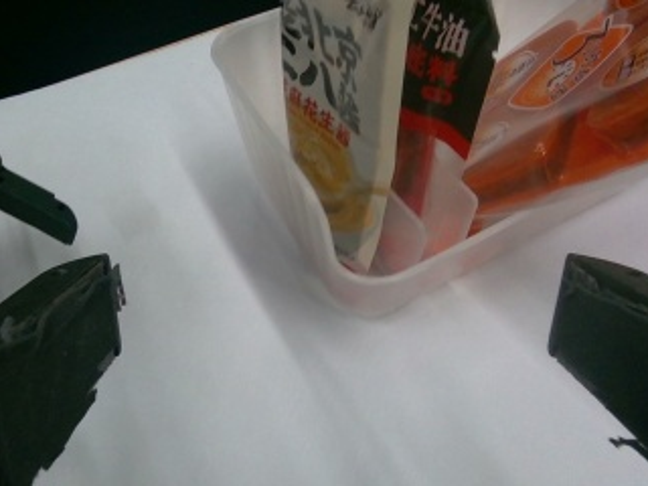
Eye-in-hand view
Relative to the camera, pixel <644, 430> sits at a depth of 72 mm.
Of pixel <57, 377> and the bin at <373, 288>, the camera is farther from the bin at <373, 288>.
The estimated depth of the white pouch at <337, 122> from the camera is 165 mm.
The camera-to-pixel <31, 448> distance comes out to 58 mm.
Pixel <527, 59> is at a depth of 265 mm.
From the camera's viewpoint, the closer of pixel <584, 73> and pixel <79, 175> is pixel <584, 73>.
